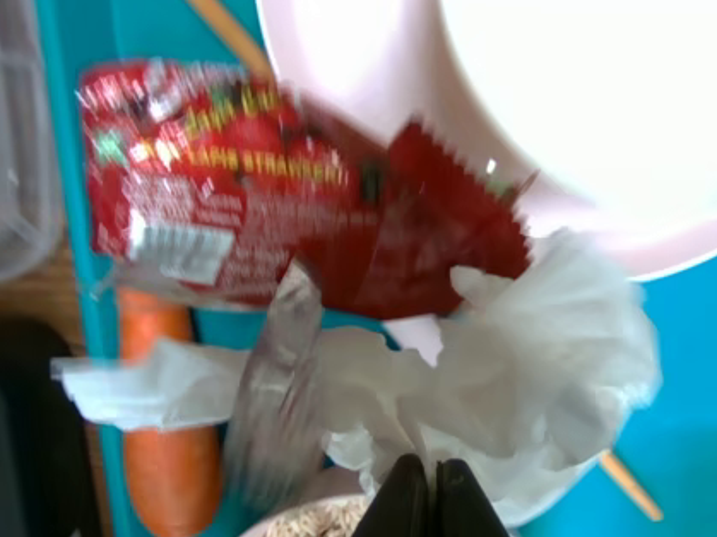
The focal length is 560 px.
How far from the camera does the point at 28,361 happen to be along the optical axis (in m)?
0.19

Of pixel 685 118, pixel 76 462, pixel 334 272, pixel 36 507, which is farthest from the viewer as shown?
pixel 76 462

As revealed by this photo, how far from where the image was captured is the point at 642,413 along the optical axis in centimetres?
18.4

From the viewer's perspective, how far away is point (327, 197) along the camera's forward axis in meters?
0.16

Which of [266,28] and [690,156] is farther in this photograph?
[266,28]

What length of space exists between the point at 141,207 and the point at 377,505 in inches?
5.03

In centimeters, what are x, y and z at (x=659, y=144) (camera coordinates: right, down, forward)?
(7.2, -3.0, 12.5)

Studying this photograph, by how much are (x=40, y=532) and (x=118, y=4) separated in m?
0.17

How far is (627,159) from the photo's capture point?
0.13 meters

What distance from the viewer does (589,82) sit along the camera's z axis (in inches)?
4.95

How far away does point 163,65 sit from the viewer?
0.16 meters

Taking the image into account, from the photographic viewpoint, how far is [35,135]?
19.7cm

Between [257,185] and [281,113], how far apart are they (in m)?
0.02

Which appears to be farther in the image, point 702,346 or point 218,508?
point 218,508

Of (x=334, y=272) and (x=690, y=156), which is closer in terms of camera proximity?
(x=690, y=156)

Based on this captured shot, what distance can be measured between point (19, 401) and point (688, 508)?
0.23 meters

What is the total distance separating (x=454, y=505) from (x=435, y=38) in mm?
144

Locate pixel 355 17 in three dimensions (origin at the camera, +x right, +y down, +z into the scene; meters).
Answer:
(0.000, -0.076, 0.171)

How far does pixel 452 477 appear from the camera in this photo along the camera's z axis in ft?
0.26

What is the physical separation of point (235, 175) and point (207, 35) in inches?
2.13

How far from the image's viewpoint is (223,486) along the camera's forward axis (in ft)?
0.65

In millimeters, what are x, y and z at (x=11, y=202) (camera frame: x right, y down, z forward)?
(-114, -22, 201)

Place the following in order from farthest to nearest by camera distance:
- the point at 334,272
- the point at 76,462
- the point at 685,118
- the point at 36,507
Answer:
the point at 76,462 > the point at 36,507 > the point at 334,272 > the point at 685,118
